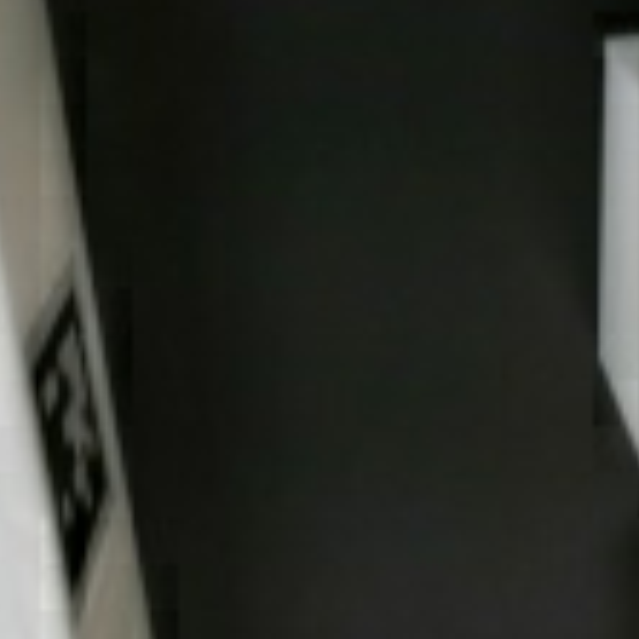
Prompt: How far off is the surface at (567, 296) from whoever took this picture? A rough figure will do. Reply in plain English.
Response: That's 15 cm.

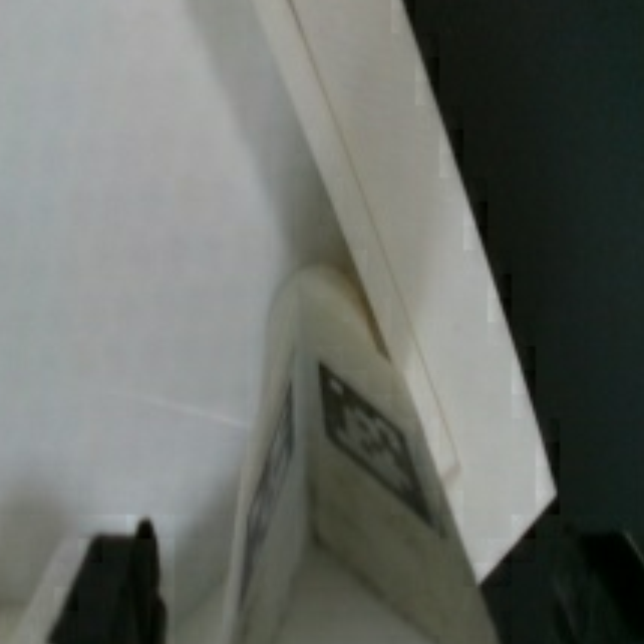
Prompt: How far off is the surface at (67, 425) from whoever took this picture? A rough figure will do. Reply in plain English.
Response: That's 14 cm.

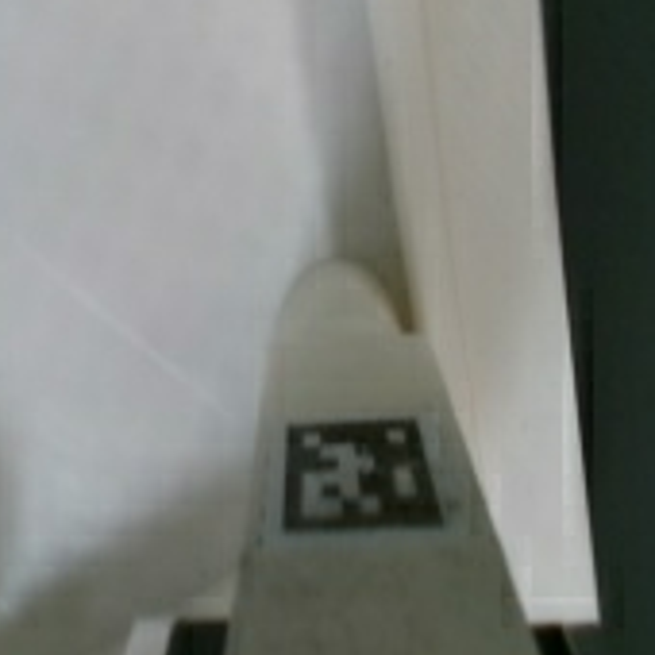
Prompt: How far off is the surface at (21, 483) from whoever took this picture? A rough figure will do. Reply in plain English.
Response: That's 15 cm.

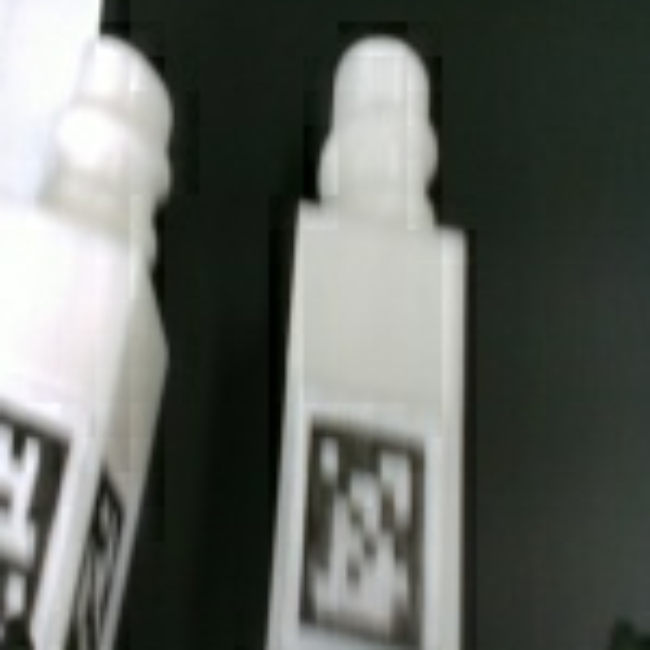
Prompt: How far off is the surface at (32, 496) from whoever took this picture? A rough figure will do. Reply in plain English.
Response: That's 11 cm.

